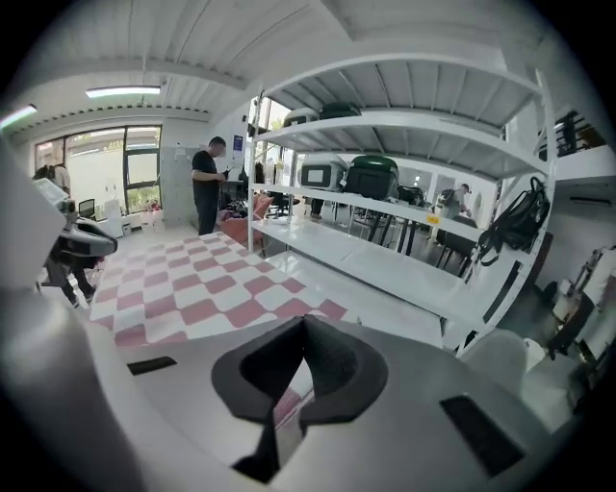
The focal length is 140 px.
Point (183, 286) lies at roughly 34 cm from the camera.
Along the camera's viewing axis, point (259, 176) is 453 cm out.
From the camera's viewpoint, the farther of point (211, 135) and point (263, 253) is point (211, 135).
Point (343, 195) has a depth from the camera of 77 cm.
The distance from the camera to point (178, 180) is 259 cm.
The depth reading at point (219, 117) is 264 cm.
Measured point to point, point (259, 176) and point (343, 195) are 459 cm apart.
